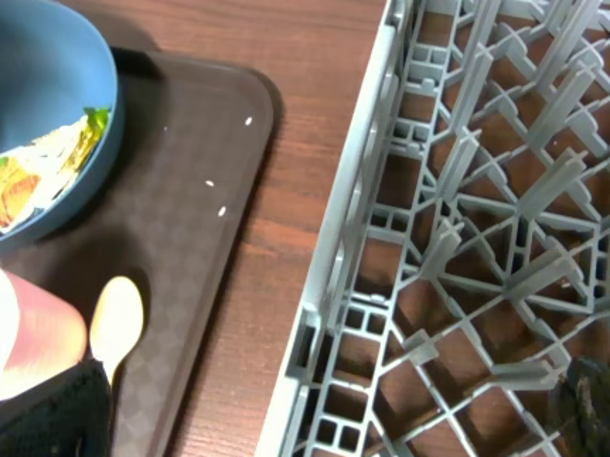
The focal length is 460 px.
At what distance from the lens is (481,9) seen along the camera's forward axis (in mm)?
277

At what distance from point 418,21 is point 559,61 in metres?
0.10

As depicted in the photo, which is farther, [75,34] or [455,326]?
[75,34]

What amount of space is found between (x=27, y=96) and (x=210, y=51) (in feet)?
0.49

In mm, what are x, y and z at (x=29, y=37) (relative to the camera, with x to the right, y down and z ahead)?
(-215, -149, 366)

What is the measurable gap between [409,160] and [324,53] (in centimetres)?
12.0

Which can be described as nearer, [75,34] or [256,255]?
[256,255]

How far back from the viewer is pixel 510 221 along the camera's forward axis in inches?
11.26

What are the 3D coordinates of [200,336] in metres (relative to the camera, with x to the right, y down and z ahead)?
(-0.067, 0.069, 0.297)

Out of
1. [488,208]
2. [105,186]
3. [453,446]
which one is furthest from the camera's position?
[105,186]

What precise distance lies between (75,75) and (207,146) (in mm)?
124

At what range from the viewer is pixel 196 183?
338 millimetres

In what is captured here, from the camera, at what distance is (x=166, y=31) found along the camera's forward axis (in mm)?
392

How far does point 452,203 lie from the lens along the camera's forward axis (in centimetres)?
29.6

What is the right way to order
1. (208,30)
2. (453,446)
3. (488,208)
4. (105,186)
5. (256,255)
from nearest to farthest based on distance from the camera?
(453,446)
(488,208)
(256,255)
(105,186)
(208,30)

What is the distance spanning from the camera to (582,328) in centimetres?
26.6

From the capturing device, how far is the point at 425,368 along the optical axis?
0.28 m

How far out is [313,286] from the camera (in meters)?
0.20

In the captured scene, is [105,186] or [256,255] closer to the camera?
[256,255]

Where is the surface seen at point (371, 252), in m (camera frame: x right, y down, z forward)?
(0.045, 0.016, 0.306)

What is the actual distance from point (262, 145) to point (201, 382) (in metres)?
0.17

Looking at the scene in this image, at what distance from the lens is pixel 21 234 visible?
0.29 meters

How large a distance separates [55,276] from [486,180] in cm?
30.2
